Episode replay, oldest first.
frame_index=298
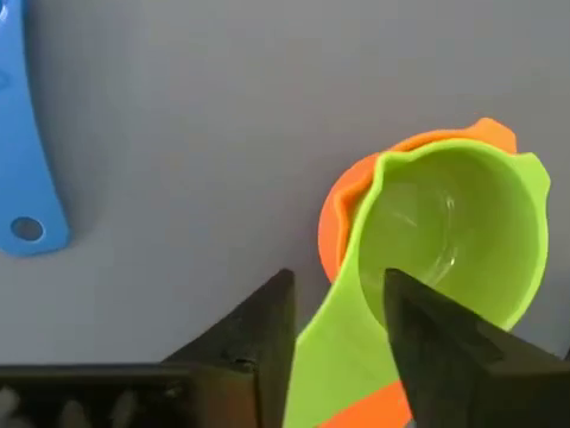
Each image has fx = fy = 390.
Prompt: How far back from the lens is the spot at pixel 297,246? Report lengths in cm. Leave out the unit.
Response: 19.6

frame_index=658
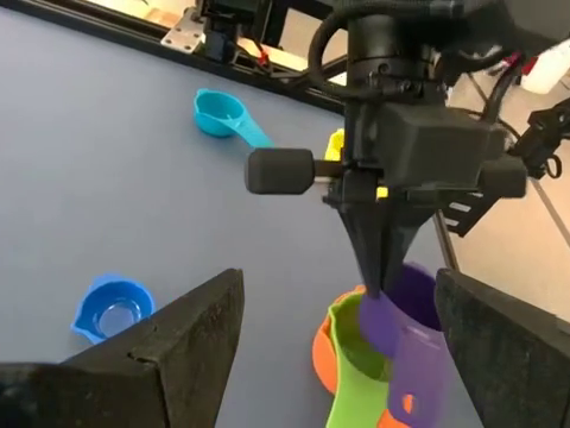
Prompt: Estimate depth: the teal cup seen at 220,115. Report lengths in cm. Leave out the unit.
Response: 52.8

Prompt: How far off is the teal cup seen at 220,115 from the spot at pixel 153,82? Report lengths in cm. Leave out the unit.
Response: 11.9

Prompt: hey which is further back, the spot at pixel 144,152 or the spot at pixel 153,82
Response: spot at pixel 153,82

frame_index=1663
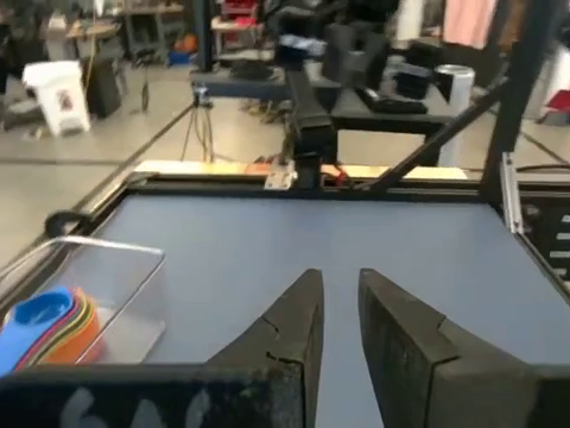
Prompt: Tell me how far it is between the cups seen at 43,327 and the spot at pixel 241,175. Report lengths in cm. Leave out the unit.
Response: 51.0

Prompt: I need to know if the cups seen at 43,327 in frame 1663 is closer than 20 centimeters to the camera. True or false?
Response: false

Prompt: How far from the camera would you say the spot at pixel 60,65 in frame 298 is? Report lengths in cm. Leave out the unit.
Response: 17.0

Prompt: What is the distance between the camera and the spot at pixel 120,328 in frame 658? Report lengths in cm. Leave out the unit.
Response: 31.0

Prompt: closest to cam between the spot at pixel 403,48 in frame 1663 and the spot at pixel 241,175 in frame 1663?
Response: spot at pixel 403,48 in frame 1663

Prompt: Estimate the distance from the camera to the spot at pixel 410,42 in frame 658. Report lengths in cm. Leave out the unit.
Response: 21.0

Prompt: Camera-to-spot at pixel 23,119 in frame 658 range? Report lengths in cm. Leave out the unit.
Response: 44.0

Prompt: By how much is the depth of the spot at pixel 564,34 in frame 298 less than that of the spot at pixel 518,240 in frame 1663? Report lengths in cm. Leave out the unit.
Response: 42.3

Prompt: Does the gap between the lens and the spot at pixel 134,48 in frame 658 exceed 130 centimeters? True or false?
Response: false

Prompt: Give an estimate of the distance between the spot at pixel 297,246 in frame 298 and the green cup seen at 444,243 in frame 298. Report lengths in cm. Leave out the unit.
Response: 7.1

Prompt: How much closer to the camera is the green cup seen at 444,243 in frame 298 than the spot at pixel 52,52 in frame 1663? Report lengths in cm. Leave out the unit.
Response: 408.7

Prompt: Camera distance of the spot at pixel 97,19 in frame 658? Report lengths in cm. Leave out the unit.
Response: 61.0

